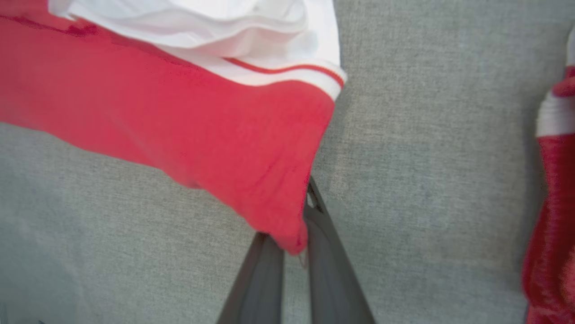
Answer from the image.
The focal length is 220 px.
How much distance separates the camera from pixel (56, 143)?
[1] 9.3 in [2] 5.9 in [3] 23.7 in [4] 14.9 in
[2] 5.9 in
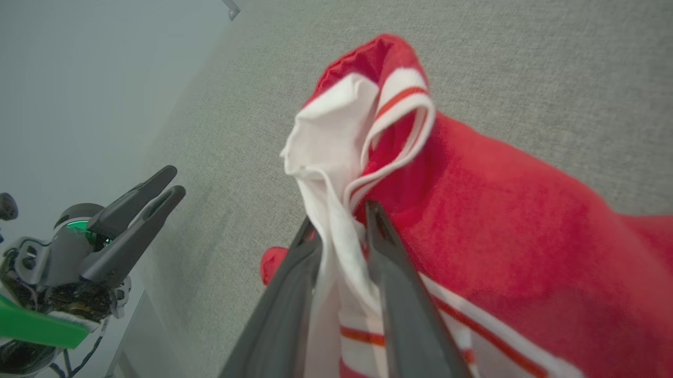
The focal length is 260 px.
How much distance separates the camera from pixel (248, 155)?
[1] 17.1 in [2] 9.1 in
[2] 9.1 in
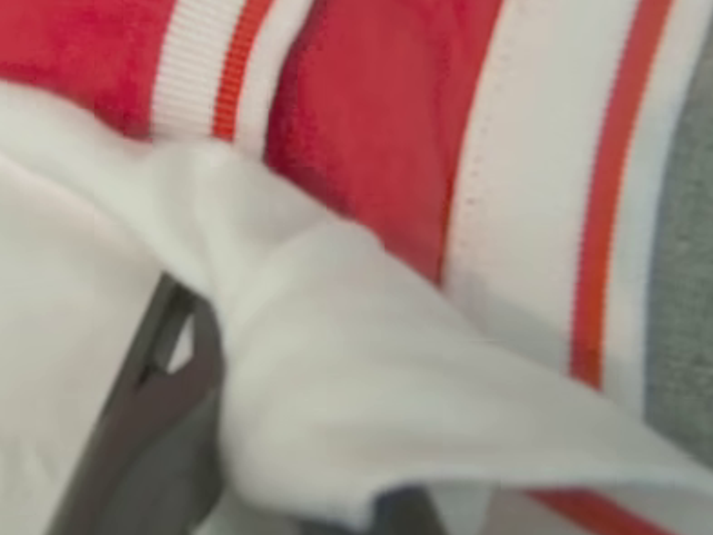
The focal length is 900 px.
How much distance separates the camera from pixel (20, 135)?
[1] 4.1 in [2] 6.5 in [3] 2.6 in [4] 1.7 in
[1] 4.1 in
